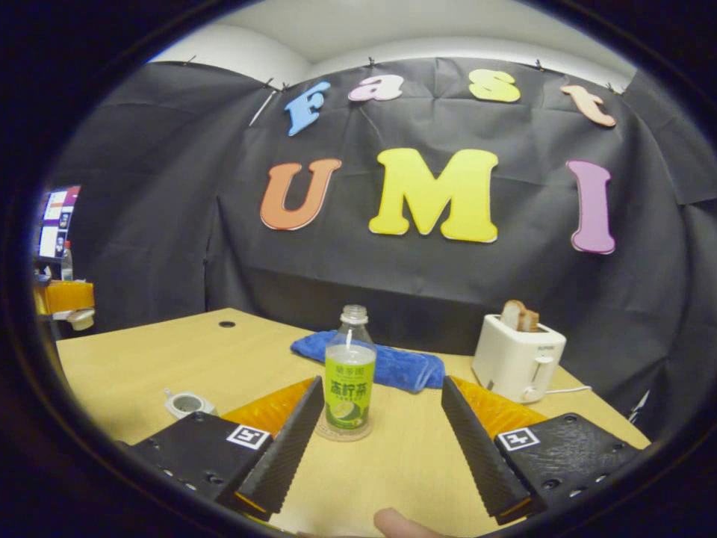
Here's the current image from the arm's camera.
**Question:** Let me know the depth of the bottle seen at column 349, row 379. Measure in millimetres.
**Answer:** 244 millimetres from the camera.

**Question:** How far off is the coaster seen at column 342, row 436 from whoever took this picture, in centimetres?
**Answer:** It's about 26.0 centimetres away.

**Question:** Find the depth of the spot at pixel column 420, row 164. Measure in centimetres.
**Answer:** Its depth is about 63.5 centimetres.

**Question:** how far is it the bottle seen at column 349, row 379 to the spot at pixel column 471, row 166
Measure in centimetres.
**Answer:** Roughly 65.7 centimetres in a straight line.

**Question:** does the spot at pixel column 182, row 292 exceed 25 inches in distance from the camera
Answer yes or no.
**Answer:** Yes.

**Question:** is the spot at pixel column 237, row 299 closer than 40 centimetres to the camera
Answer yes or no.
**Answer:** No.

